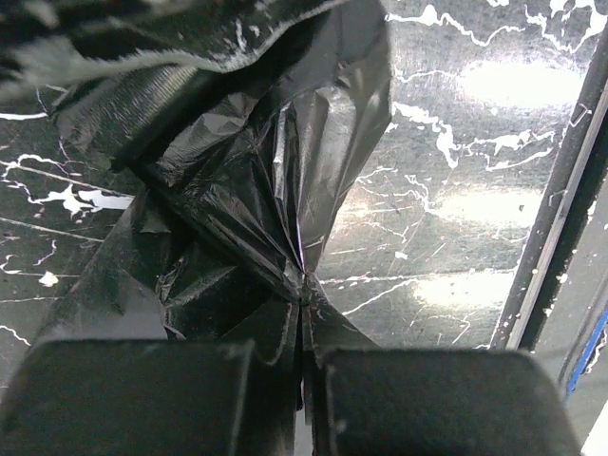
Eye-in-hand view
(1) is the spot at x=557, y=366 more distant from the lens than the spot at x=77, y=409
Reply YES or NO.
Solution: YES
(2) Estimate depth: the spot at x=219, y=297. (Unit: centimeters) Roughly is fine.
Solution: around 12 cm
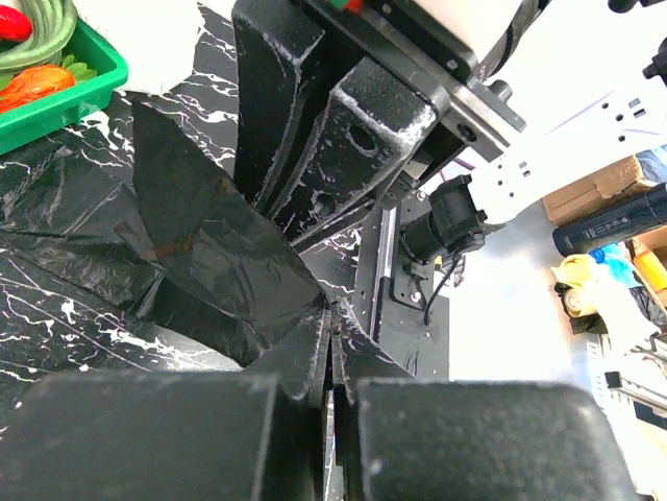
(3) is the spot at x=331, y=313 more distant from the lens than the spot at x=498, y=341
Reply YES or NO.
Solution: NO
(4) Estimate depth: the spot at x=137, y=343. (Unit: centimeters) Roughly is fine.
Solution: around 38 cm
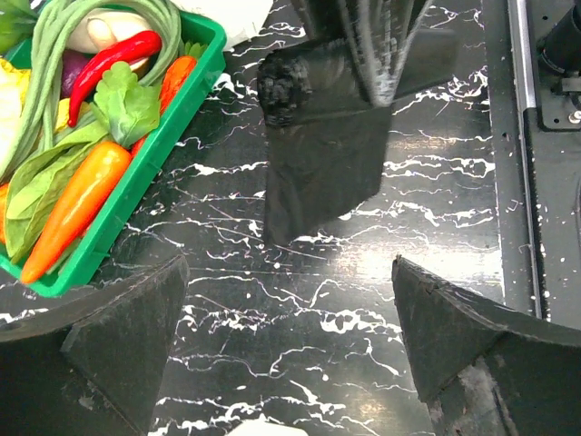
(5) is the spot at x=551, y=287 more distant from the lens than the spot at x=111, y=312
Reply YES or NO.
Solution: YES
(6) Estimate depth: the spot at x=247, y=222. (Unit: centimeters) Roughly is fine.
Solution: around 44 cm
